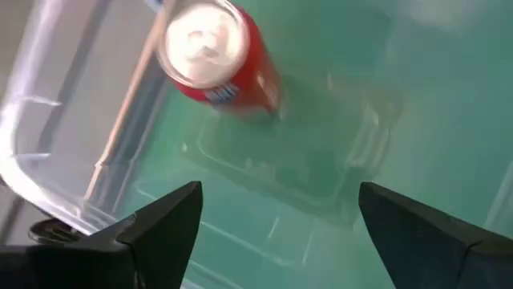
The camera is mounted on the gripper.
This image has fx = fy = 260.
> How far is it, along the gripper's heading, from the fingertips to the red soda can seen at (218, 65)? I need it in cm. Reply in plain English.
Along the tool axis, the red soda can seen at (218, 65) sits beyond the tool tip by 5.2 centimeters.
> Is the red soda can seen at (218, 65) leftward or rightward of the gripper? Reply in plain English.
With the gripper as reference, the red soda can seen at (218, 65) sits to the left.
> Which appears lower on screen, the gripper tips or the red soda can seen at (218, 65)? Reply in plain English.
The gripper tips are lower in the shot.
